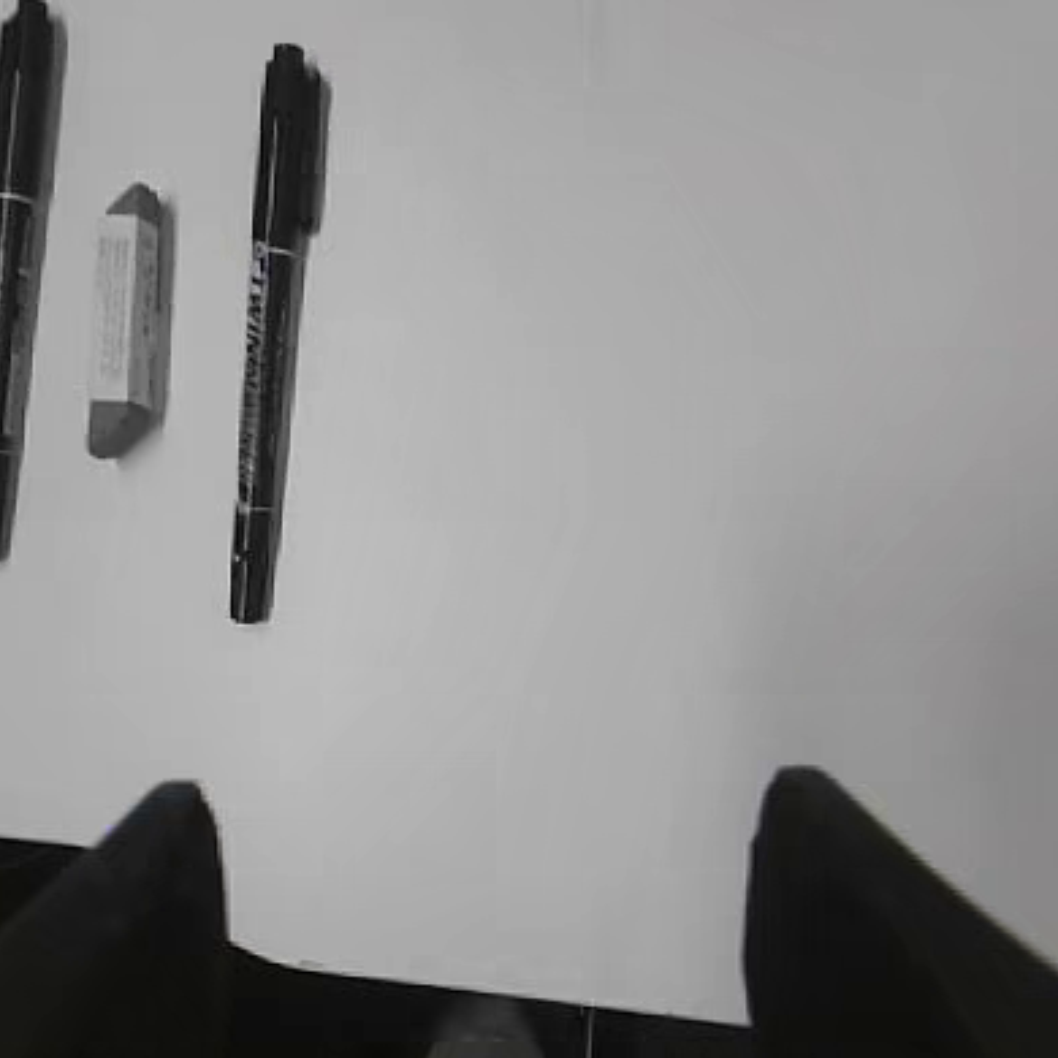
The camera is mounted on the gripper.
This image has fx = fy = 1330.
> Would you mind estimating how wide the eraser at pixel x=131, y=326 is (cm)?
1.8 centimetres
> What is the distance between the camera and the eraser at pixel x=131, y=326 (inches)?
12.4 inches
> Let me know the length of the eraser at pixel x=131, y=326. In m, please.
0.063 metres
